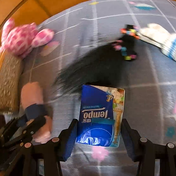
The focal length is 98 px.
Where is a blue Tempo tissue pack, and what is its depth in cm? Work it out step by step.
Position in the image: (99, 110)
Edges: (79, 113), (121, 118)
Apparent size = √((121 − 79)² + (118 − 113)²) = 42 px
Real size ≈ 5.0 cm
Distance from the camera = focal length × real size ÷ apparent size = 98 × 5.0 ÷ 42 = 11.7 cm
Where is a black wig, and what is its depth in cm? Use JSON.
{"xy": [94, 66], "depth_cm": 14.8}
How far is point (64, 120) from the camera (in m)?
0.170
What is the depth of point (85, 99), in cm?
11.4
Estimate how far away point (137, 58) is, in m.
0.164
